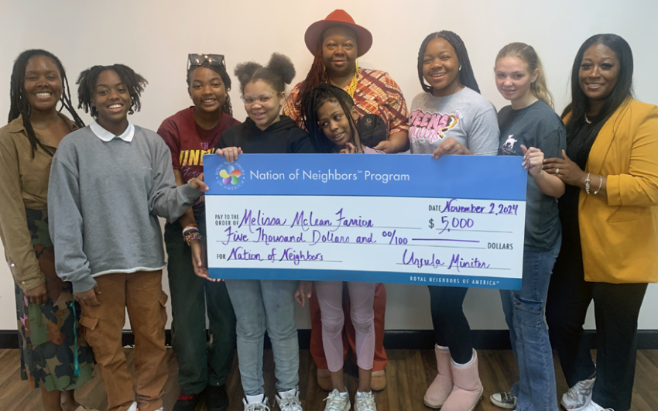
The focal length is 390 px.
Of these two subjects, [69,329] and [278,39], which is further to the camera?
[278,39]

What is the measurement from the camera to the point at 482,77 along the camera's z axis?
205 cm

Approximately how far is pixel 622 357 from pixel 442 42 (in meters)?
1.46

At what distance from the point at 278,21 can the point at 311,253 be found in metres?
1.25

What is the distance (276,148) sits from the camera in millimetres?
1540

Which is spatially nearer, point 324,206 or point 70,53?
point 324,206

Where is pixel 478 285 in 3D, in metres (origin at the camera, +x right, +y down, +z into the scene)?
(0.58, 0.31, 1.52)

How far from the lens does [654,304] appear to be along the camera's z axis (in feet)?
7.36

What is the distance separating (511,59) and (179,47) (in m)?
1.63

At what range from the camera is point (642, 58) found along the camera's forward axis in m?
2.00

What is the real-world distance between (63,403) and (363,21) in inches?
92.8

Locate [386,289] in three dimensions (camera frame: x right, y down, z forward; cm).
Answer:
(34, 49, 230)

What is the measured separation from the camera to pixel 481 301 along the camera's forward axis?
7.46 feet

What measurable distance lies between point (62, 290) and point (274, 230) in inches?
36.4

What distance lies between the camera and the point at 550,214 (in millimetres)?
1517

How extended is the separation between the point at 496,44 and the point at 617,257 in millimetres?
1165

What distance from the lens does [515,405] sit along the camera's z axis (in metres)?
1.81

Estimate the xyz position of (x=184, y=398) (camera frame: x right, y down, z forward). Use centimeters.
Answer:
(-67, 90, 183)

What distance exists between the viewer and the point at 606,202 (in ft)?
4.97

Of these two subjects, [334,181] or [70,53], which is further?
[70,53]

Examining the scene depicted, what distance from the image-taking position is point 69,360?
166 cm
